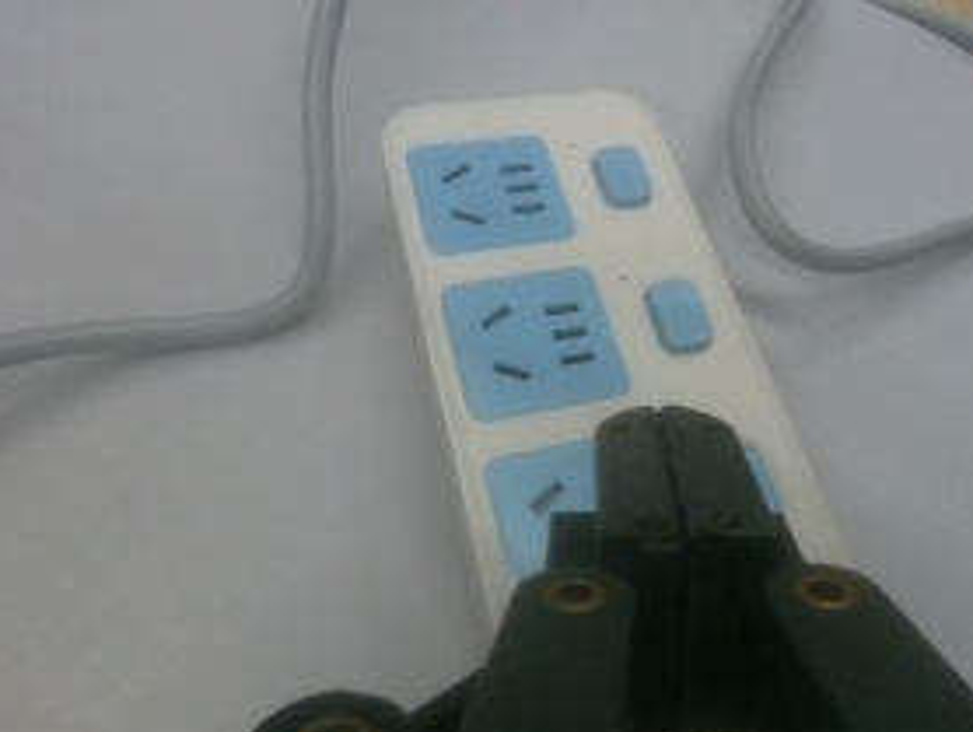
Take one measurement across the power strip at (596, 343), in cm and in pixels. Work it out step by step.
True size ≈ 6.8 cm
Endpoints: (436, 380), (737, 311)
Apparent size = sqrt((737 - 436)^2 + (380 - 311)^2) = 309 px
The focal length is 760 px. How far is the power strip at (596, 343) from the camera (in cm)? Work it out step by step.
Distance = focal length * true size / apparent size = 760 * 6.8 / 309 = 16.7 cm
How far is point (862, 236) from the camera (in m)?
0.227
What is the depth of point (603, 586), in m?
0.072
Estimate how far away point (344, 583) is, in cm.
16.0
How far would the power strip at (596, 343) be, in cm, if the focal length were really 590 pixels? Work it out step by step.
Distance = focal length * true size / apparent size = 590 * 6.8 / 309 = 13.0 cm
